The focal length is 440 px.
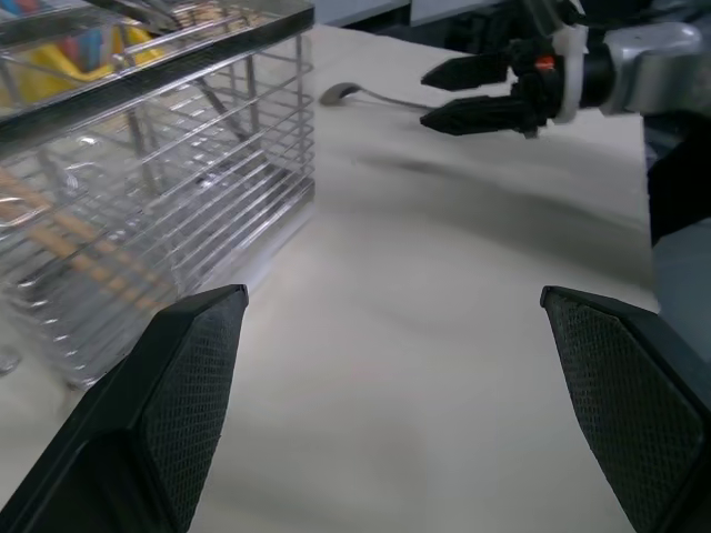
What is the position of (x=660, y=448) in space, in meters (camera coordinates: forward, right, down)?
(0.063, 0.044, 0.026)

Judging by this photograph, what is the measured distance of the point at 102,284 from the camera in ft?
0.66

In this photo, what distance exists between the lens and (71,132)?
150mm

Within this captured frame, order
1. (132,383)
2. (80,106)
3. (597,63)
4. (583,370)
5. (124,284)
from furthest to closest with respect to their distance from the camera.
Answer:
1. (597,63)
2. (124,284)
3. (80,106)
4. (583,370)
5. (132,383)

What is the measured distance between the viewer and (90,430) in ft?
0.18

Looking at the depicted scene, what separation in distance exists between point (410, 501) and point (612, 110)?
0.30 metres

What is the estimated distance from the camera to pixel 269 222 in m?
0.30

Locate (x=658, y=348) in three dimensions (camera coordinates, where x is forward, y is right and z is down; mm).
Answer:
(66, 46, 12)

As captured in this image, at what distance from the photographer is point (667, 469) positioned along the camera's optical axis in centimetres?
6.1

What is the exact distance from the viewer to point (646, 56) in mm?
286

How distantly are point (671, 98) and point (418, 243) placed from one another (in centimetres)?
19.9

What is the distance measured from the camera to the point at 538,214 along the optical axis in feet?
1.15

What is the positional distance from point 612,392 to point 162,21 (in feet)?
0.77

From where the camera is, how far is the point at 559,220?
1.137 ft

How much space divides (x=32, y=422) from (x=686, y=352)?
248 mm

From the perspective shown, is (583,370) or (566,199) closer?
(583,370)

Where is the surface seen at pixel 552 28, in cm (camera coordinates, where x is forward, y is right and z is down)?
(31.2, 14.2, -17.4)

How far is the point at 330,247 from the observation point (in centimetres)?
30.6

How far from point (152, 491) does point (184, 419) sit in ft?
0.04

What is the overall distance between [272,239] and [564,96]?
22.5 centimetres

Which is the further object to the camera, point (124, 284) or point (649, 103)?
point (649, 103)

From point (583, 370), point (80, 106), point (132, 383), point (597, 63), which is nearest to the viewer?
point (132, 383)

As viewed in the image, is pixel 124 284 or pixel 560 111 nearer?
pixel 124 284
